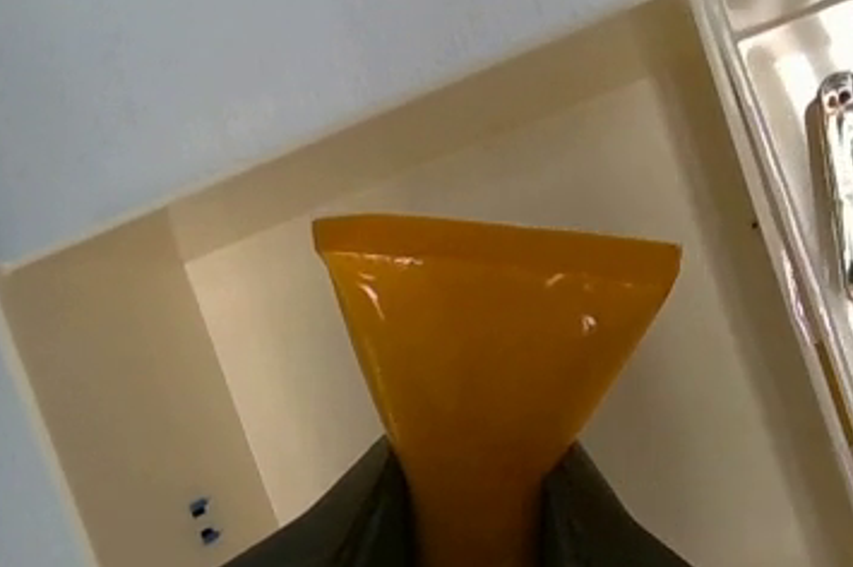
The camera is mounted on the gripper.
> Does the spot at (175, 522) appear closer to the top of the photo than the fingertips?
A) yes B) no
B
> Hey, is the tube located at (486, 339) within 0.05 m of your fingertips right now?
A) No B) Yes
B
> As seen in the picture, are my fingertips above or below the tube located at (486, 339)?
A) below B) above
A
